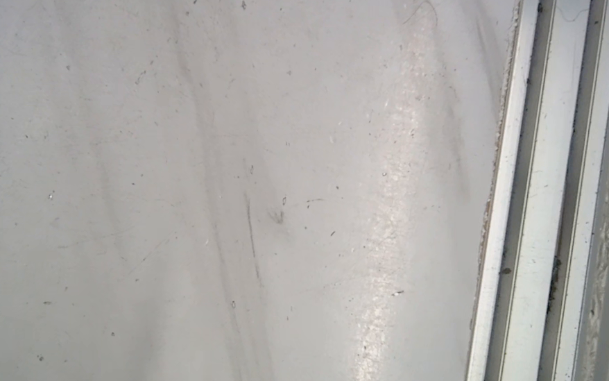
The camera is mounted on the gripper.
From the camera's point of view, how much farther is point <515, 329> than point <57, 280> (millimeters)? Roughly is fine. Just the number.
57
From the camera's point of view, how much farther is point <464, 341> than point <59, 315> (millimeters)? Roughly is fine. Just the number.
50
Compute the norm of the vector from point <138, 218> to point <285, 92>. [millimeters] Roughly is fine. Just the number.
92
